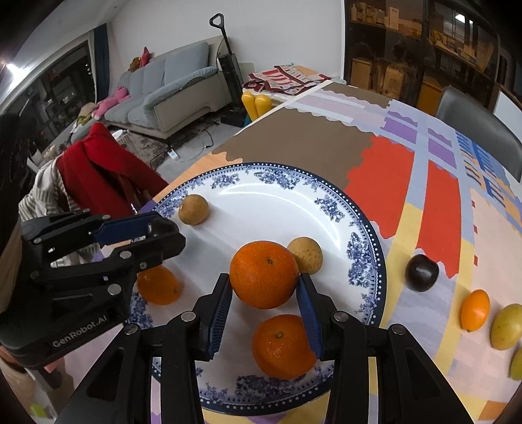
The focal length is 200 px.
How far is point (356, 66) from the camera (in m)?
0.782
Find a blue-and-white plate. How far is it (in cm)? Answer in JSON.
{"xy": [274, 202], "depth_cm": 18.4}
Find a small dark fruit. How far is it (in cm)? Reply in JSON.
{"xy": [421, 274], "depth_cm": 11.4}
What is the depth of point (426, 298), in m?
0.119
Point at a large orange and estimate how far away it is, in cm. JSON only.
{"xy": [263, 268], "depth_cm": 10.7}
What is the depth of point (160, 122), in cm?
131.9
